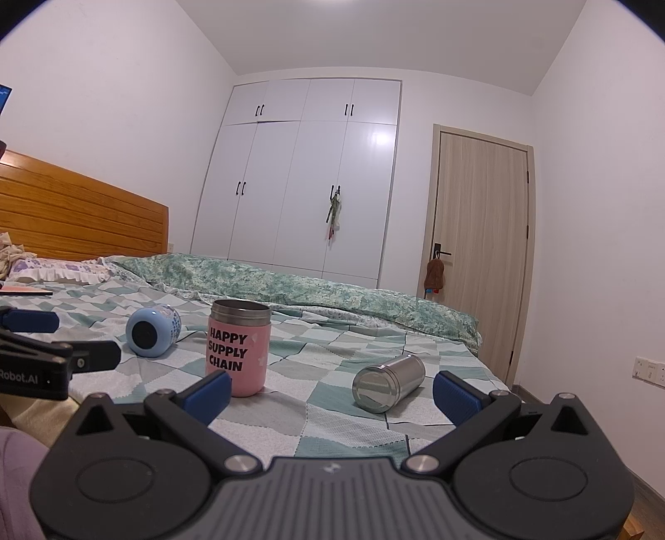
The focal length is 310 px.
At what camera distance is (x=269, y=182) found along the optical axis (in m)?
2.530

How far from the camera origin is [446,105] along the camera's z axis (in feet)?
7.369

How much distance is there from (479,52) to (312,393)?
2973 mm

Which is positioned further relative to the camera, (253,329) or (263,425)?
(253,329)

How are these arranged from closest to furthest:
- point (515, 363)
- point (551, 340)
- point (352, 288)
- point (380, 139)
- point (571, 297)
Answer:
point (352, 288) → point (571, 297) → point (551, 340) → point (515, 363) → point (380, 139)

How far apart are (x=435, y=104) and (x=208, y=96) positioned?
213.5 centimetres

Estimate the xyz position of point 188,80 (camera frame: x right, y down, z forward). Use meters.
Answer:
(-1.289, -1.933, 1.976)

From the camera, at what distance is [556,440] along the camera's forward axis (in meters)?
0.054

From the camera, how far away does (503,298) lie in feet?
7.178

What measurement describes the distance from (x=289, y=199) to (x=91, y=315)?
2.154 m

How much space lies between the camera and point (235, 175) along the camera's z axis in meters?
2.598

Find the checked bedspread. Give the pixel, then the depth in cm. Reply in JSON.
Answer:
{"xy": [345, 432], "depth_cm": 29.1}

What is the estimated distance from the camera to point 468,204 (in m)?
2.230

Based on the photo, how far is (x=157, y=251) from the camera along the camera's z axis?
6.988 ft

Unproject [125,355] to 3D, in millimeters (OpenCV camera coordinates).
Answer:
(-322, 85, 390)

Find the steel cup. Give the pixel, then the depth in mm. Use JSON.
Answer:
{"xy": [389, 382], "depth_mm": 374}

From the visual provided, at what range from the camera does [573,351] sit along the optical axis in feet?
4.709

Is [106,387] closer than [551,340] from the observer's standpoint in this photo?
Yes

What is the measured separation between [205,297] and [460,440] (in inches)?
49.01
